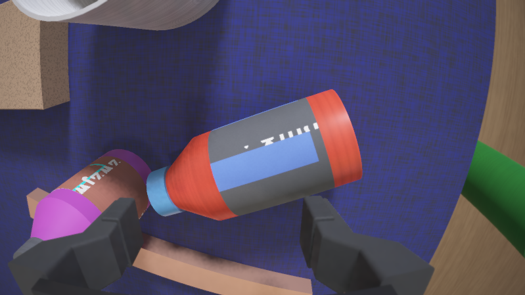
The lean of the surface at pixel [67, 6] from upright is 0 degrees.
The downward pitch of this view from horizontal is 71 degrees.
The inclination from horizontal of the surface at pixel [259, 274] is 90 degrees.
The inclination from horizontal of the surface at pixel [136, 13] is 90 degrees.
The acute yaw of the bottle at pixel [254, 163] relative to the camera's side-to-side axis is 20 degrees.
